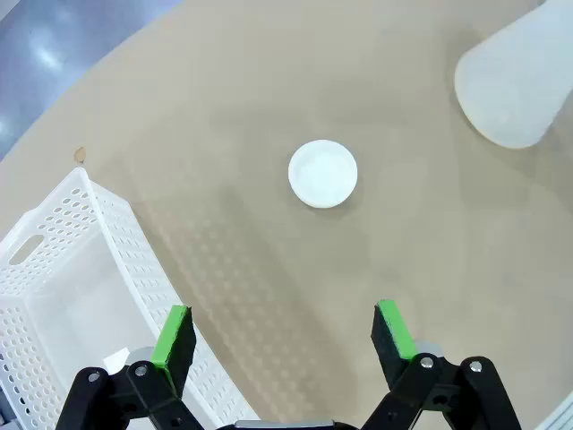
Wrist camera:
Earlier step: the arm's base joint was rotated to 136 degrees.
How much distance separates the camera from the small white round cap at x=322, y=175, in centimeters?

25 cm

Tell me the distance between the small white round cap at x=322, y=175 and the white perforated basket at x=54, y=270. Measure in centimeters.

28 cm

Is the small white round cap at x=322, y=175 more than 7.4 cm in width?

No

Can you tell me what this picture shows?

A gripper with green-tipped black fingers is over a beige surface with a white perforated basket, a small round white object and a whitish cylindrical object.

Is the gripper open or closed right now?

The gripper is open, with its two fingers spread well apart.

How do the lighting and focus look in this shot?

Bright, soft lighting with slightly soft focus

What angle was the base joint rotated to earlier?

The base joint was rotated to 136 degrees.

